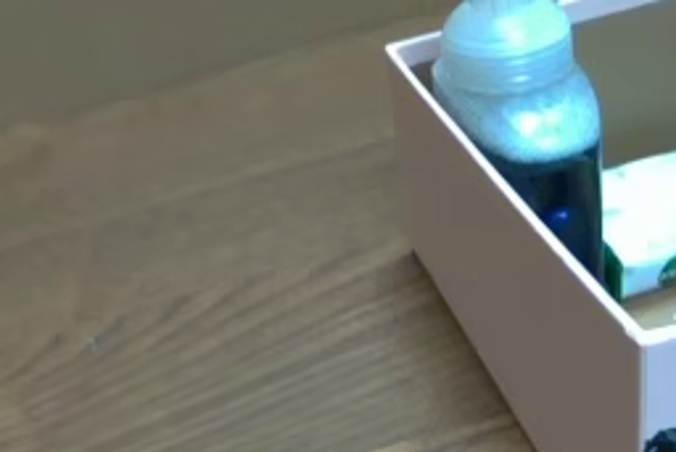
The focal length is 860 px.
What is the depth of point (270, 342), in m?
0.364
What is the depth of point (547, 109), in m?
0.275
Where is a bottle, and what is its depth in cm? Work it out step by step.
Location: (516, 91)
Edge pixels: (443, 104), (582, 73)
Size in the image = √((582 − 443)² + (104 − 73)²) = 142 px
Physical size ≈ 4.6 cm
Distance from the camera = focal length × physical size ÷ size in the image = 860 × 4.6 ÷ 142 = 27.9 cm
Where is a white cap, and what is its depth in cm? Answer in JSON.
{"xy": [508, 25], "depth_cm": 27.6}
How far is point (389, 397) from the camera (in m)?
0.323
